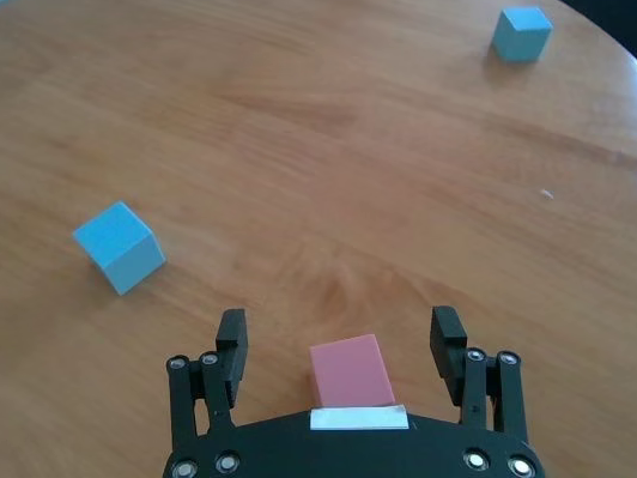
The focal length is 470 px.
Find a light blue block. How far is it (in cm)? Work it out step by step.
Location: (119, 246)
Endpoints: (97, 215), (146, 276)
Size in the image = sqrt((146 - 97)**2 + (276 - 215)**2) = 78 px
True size ~ 4.2 cm
Distance = focal length * true size / size in the image = 470 * 4.2 / 78 = 25.3 cm
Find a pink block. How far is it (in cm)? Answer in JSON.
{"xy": [350, 374], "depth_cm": 19.8}
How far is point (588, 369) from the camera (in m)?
0.230
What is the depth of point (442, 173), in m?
0.308
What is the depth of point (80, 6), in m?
0.429
